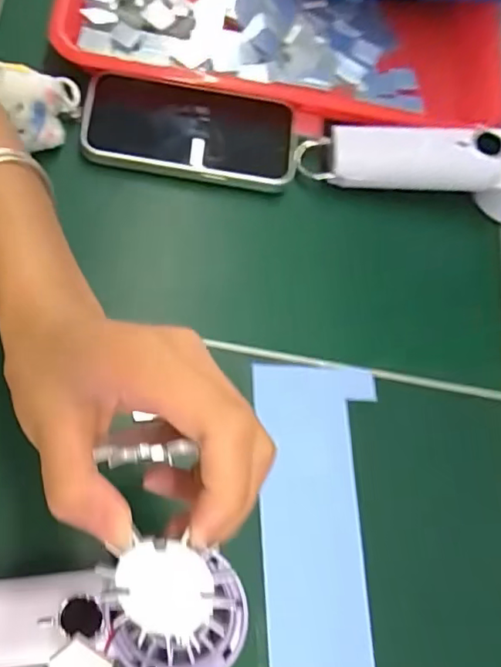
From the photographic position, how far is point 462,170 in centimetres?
42.9

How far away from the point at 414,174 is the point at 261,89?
12.3 centimetres

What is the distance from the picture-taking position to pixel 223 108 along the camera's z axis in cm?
41.8

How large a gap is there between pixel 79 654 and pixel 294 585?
14.7cm

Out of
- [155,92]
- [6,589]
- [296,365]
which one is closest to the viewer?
[6,589]

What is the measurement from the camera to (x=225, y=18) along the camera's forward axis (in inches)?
17.81

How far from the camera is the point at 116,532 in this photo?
6.29 inches

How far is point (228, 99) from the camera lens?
422 mm

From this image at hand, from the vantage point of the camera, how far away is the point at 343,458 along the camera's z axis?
0.337m

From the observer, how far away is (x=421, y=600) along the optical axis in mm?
374

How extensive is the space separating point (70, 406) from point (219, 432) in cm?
5.7

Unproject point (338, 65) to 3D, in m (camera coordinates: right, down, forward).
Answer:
(0.053, -0.190, 0.464)

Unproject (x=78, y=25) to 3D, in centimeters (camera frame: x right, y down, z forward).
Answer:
(-13.1, -21.3, 40.2)

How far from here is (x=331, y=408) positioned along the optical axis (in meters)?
0.352

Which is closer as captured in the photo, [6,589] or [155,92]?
[6,589]

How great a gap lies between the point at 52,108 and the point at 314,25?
0.219 metres

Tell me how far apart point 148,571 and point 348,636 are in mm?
188

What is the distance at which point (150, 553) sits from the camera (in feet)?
0.529

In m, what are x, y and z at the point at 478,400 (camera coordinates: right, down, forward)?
(0.137, 0.053, 0.385)

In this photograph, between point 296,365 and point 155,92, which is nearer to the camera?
point 296,365

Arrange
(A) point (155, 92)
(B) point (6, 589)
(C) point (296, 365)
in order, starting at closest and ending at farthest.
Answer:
(B) point (6, 589), (C) point (296, 365), (A) point (155, 92)

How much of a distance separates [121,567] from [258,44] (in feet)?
1.348
